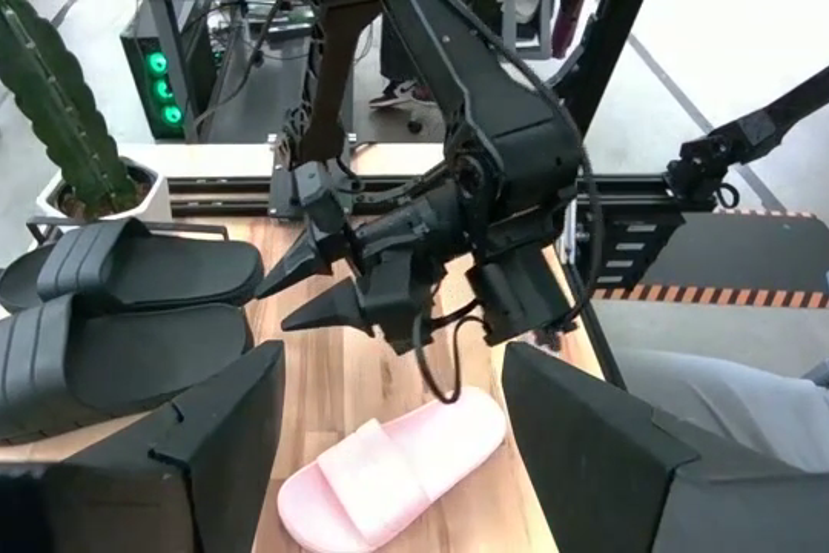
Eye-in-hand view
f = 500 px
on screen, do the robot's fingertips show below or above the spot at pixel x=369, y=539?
above
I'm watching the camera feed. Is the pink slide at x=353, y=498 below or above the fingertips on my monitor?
below
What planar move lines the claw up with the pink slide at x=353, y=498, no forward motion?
17 mm left; 304 mm down
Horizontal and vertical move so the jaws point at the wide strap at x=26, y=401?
285 mm left; 176 mm down
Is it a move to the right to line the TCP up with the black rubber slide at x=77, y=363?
no
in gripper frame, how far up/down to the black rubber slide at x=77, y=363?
161 mm down
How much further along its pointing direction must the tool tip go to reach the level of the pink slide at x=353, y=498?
281 mm
